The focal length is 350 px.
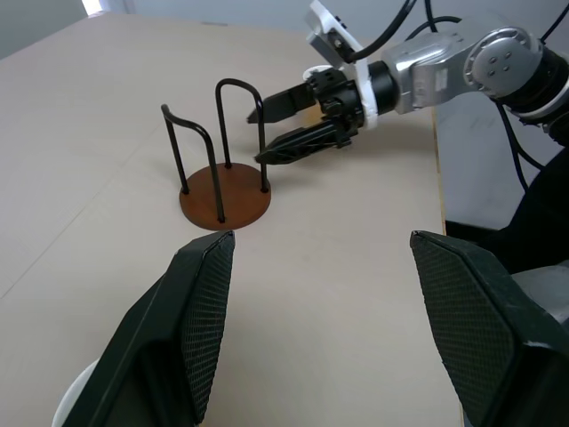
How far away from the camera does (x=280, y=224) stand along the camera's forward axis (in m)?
0.369

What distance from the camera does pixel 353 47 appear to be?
0.998 ft

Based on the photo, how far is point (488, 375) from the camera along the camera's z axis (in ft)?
0.215

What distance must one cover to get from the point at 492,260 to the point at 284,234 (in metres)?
0.290

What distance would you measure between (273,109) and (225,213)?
0.129 meters

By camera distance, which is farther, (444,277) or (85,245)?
(85,245)

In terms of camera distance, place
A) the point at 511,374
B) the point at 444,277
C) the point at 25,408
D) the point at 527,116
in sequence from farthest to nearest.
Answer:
1. the point at 527,116
2. the point at 25,408
3. the point at 444,277
4. the point at 511,374

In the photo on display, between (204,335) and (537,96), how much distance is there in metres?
0.388

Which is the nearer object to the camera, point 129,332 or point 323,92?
point 129,332

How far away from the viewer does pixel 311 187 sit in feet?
1.324

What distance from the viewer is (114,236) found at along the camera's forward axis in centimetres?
36.4

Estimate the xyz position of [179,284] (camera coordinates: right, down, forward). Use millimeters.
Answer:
(-21, 14, 70)

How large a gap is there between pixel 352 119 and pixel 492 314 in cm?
29.7

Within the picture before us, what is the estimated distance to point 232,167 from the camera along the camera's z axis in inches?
16.63

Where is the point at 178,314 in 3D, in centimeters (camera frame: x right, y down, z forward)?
(-1.9, 1.8, 6.3)

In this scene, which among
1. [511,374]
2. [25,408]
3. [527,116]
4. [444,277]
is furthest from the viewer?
[527,116]

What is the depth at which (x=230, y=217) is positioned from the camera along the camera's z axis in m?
0.370

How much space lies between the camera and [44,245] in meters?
0.357

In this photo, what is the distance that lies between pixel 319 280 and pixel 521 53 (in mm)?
266

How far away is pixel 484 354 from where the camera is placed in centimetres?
6.7

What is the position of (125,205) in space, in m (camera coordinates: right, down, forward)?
(-0.178, -0.011, 0.392)

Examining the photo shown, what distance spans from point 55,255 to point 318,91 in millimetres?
311

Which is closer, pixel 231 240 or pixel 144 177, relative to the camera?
pixel 231 240
